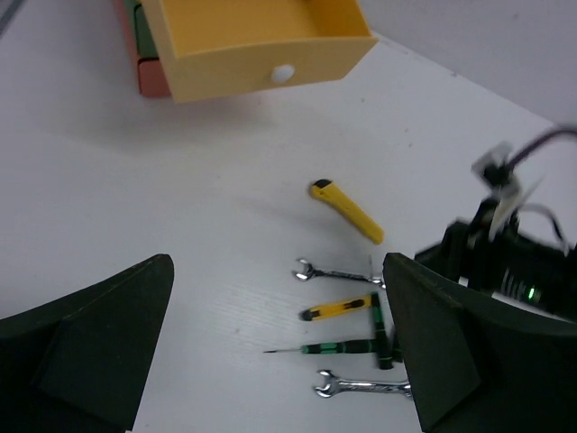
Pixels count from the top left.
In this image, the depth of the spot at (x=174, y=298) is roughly 39.1 centimeters.
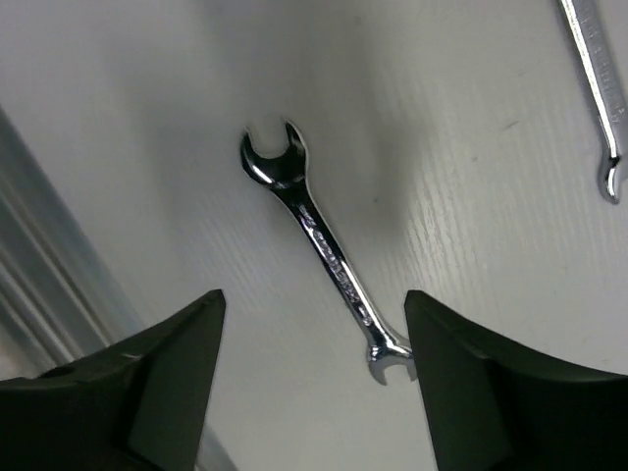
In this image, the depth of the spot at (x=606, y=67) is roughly 15.5 centimeters.
